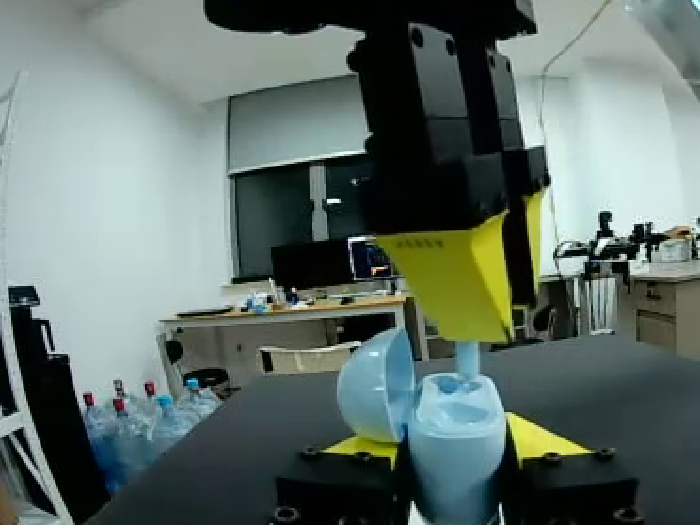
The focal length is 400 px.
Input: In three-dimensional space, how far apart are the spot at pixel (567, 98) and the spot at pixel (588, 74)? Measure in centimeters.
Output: Best guess: 29.4cm.
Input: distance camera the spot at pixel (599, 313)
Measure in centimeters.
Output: The camera is 223.6cm from the spot at pixel (599, 313).
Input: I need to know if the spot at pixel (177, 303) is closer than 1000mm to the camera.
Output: No
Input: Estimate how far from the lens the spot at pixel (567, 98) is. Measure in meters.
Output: Roughly 2.779m from the viewpoint.
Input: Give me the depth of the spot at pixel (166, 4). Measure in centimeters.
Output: The depth is 173.2cm.
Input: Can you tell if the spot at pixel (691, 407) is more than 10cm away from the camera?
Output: Yes
